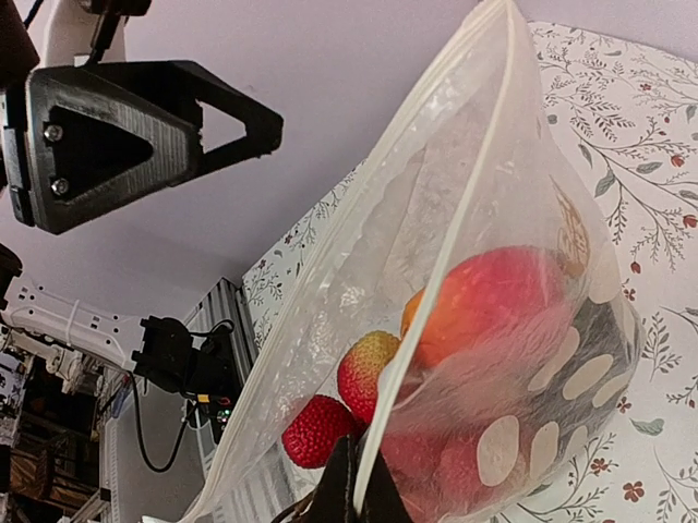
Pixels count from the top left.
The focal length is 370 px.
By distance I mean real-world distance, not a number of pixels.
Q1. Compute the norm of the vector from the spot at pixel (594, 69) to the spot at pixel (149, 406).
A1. 949 millimeters.

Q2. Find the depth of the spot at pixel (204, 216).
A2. 607 millimeters.

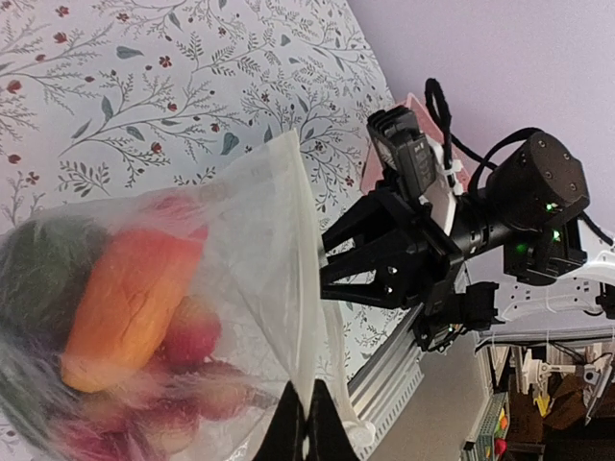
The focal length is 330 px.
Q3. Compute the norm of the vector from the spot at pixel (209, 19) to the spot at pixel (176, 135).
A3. 190 millimeters.

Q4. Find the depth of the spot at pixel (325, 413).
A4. 72 millimeters.

